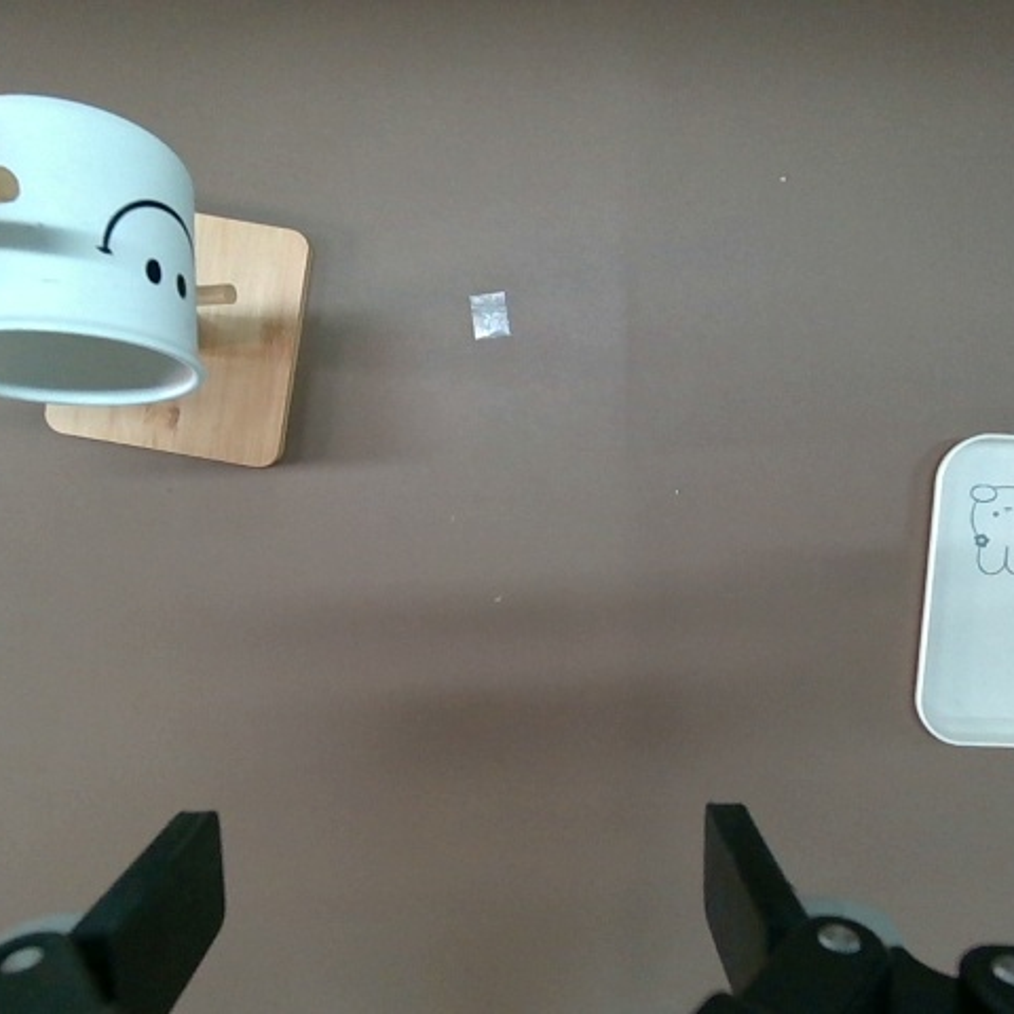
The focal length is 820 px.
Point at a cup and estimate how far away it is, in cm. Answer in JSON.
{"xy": [55, 294], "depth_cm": 27.0}
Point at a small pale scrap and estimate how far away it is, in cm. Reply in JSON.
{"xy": [486, 307], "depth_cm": 55.7}
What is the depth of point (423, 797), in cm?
58.8
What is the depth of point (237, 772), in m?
0.586
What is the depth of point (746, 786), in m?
0.586
